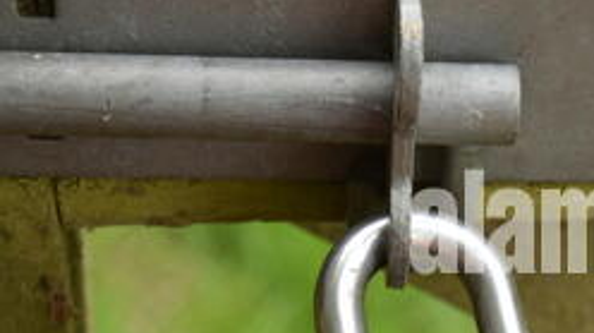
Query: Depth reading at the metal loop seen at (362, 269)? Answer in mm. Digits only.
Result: 465
